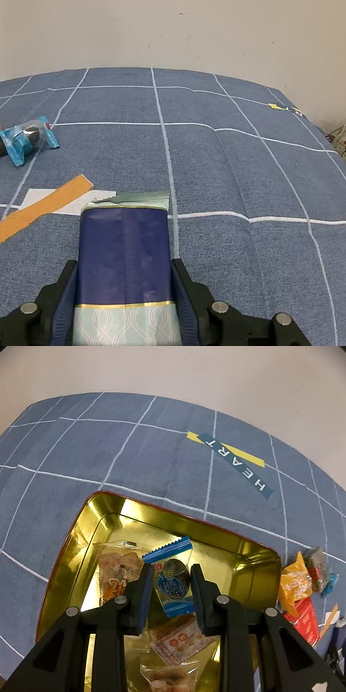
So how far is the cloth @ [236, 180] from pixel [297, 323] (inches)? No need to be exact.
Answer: 5 in
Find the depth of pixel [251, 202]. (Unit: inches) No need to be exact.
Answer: 7 in
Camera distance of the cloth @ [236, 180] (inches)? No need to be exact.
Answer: 8 in
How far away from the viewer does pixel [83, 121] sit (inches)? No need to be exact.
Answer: 9 in
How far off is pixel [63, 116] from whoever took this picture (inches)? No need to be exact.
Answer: 10 in
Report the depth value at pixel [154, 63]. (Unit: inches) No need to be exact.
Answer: 17 in
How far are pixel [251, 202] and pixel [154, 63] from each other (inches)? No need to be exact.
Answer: 14 in
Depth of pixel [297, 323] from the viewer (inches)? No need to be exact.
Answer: 4 in
